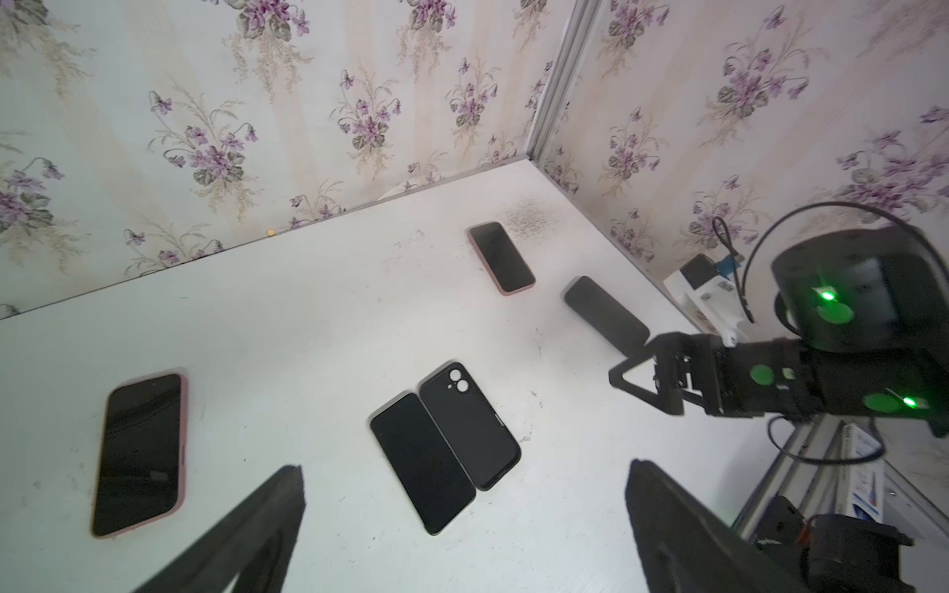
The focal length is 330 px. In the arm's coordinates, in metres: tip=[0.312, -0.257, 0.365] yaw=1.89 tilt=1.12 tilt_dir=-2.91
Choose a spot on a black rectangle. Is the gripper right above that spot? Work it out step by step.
Black rectangle: pixel (430, 472)
Going straight down, the gripper lands at: (414, 538)
Gap right in the picture ≈ 0.013 m
Gap up in the picture ≈ 0.063 m
Picture right, in the arm's axes = (cos(yaw), sin(yaw)) = (cos(1.89), sin(1.89)) = (-0.314, 0.949)
Picture up, in the arm's axes = (-sin(yaw), cos(yaw)) = (-0.949, -0.314)
Move = gap right * picture right + gap up * picture up = 0.013 * (-0.314, 0.949) + 0.063 * (-0.949, -0.314) = (-0.064, -0.007) m
Target = tip + move = (0.312, -0.257) + (-0.064, -0.007) = (0.248, -0.264) m
Length of the move = sqrt((-0.064)^2 + (-0.007)^2) = 0.064 m
Lined up (within 0.02 m)? 0.064 >= 0.02, so no
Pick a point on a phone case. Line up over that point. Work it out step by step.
Phone case: pixel (486, 447)
Going straight down, the gripper lands at: (414, 538)
Gap right in the picture ≈ 0.084 m
Gap up in the picture ≈ 0.092 m
Picture right, in the arm's axes = (cos(yaw), sin(yaw)) = (cos(1.89), sin(1.89)) = (-0.314, 0.949)
Picture up, in the arm's axes = (-sin(yaw), cos(yaw)) = (-0.949, -0.314)
Move = gap right * picture right + gap up * picture up = 0.084 * (-0.314, 0.949) + 0.092 * (-0.949, -0.314) = (-0.114, 0.051) m
Target = tip + move = (0.312, -0.257) + (-0.114, 0.051) = (0.198, -0.206) m
Length of the move = sqrt((-0.114)^2 + 0.051^2) = 0.125 m
Lined up to begin with (within 0.02 m)? 0.125 >= 0.02, so no
